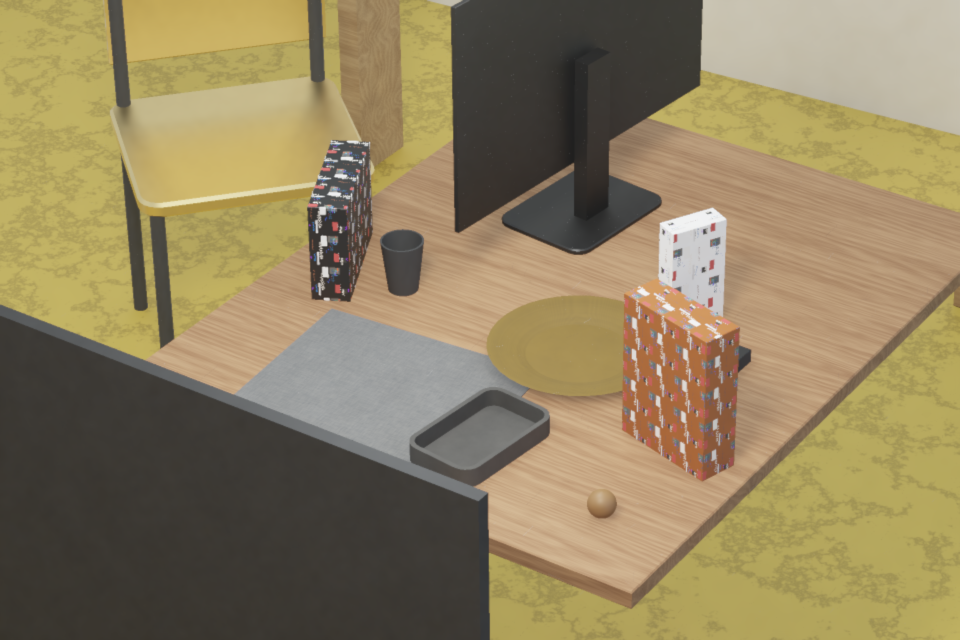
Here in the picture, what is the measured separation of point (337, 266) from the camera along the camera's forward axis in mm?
4382

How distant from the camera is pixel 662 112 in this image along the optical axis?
659.6 cm

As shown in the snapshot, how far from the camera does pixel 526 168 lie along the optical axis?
175.46 inches

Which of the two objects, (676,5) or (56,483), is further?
(676,5)

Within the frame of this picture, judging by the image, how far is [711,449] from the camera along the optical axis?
4.00 metres

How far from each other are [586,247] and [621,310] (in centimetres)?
19.6

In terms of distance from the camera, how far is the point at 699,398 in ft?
12.96

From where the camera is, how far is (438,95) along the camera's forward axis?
6676mm

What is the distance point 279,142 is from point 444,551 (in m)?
2.23

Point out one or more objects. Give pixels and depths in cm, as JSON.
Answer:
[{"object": "plate", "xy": [562, 345], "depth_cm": 429.6}, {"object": "tray", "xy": [480, 436], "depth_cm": 410.5}]

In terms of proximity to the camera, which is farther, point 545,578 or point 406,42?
point 406,42

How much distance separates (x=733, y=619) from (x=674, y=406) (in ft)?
3.75

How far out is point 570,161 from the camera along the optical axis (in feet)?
14.90

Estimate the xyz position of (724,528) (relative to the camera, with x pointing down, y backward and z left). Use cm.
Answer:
(37.1, -528.3, -43.5)

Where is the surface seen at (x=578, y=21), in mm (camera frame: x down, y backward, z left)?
(-446, -4430, -147)

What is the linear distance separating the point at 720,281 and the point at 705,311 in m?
0.37

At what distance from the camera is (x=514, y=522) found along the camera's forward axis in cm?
394.2

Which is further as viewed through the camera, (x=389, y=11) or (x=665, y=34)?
(x=389, y=11)
